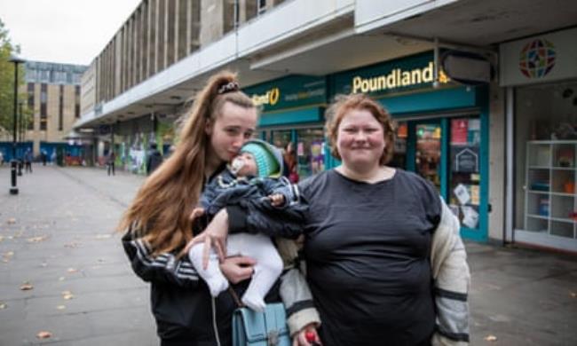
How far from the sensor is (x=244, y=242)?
5.80 feet

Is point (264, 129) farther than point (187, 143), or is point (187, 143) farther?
point (264, 129)

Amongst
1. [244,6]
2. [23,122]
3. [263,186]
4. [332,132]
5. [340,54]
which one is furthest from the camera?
[23,122]

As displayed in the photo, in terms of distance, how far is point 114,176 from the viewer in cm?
3250

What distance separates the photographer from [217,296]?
174cm

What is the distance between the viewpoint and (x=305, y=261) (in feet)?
6.68

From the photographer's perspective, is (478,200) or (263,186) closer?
(263,186)

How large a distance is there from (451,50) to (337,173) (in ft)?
23.3

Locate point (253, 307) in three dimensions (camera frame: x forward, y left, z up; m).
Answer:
(1.73, 0.12, -0.46)

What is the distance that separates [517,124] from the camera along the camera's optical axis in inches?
345

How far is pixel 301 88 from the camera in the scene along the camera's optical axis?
14906mm

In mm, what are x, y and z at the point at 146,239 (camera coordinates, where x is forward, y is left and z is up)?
(1776, 496, -233)

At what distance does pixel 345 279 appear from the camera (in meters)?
1.90

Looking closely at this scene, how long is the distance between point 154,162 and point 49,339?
773 cm

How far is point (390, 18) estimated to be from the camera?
7.23 metres

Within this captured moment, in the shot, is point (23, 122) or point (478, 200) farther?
point (23, 122)

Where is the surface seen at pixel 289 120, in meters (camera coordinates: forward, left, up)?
(15.71, -0.04, 1.63)

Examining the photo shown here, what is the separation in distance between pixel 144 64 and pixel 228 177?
107 ft

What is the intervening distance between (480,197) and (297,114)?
7011 millimetres

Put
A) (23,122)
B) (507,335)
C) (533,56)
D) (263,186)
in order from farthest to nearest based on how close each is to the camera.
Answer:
(23,122)
(533,56)
(507,335)
(263,186)

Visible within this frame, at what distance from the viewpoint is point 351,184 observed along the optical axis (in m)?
2.04

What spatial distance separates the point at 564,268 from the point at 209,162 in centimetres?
672

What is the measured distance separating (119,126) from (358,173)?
44.1 metres
